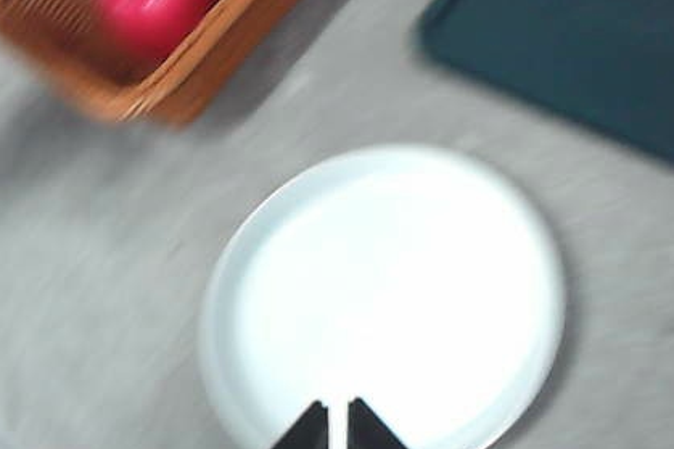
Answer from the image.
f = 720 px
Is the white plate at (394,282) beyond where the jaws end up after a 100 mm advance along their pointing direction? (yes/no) Yes
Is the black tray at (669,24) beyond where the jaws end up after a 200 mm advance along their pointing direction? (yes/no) Yes
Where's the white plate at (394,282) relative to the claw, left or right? Right
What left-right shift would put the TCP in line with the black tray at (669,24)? 0.184 m to the right
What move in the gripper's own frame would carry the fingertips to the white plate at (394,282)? 0.032 m to the right, 0.085 m down, 0.250 m forward
